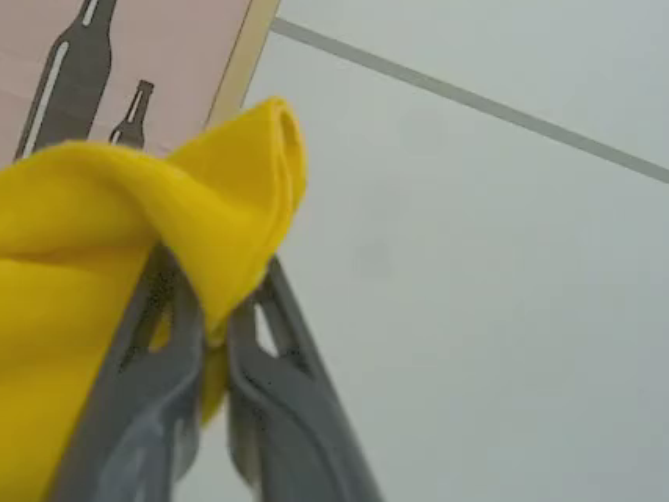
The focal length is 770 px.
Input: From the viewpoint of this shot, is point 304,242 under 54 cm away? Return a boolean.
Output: false
